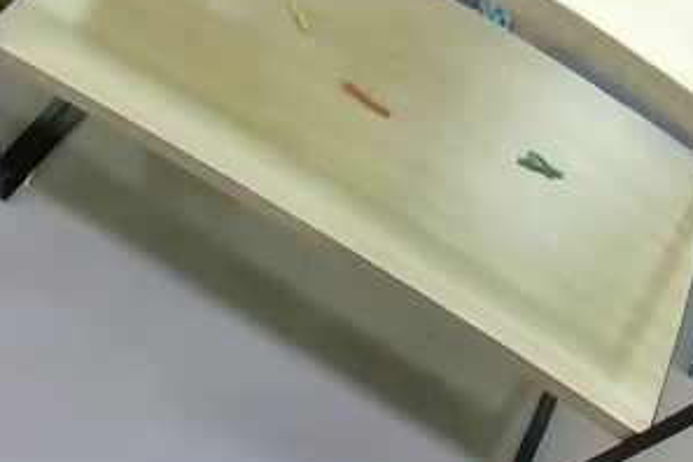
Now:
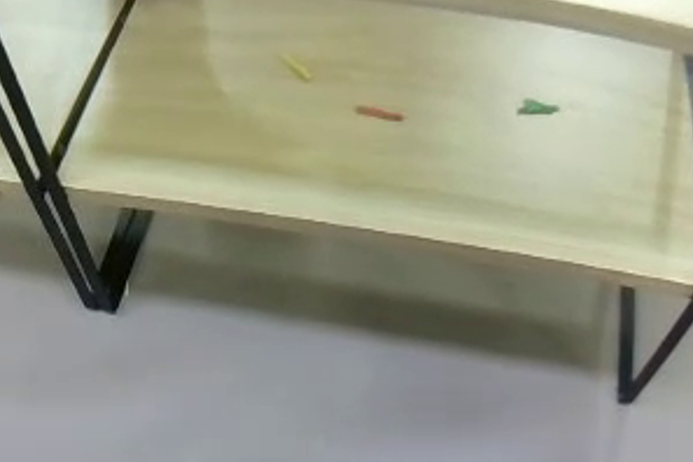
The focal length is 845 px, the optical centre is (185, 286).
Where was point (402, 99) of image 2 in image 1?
[397, 94]
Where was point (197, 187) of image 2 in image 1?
[131, 100]
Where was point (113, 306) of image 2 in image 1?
[4, 194]
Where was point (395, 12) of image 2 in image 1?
[428, 2]
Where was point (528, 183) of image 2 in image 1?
[497, 242]
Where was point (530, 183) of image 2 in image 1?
[499, 243]
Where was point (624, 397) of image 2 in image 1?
out of view
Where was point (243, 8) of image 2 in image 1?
out of view
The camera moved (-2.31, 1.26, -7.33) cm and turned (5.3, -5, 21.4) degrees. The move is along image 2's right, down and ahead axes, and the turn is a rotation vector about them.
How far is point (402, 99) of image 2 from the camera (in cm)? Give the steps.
Same point in image 1: (397, 94)
Lens distortion: too large to triangulate
Depth: about 51.2 cm
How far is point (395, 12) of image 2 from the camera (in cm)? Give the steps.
Same point in image 1: (428, 2)
Lens distortion: too large to triangulate
Depth: about 55.3 cm
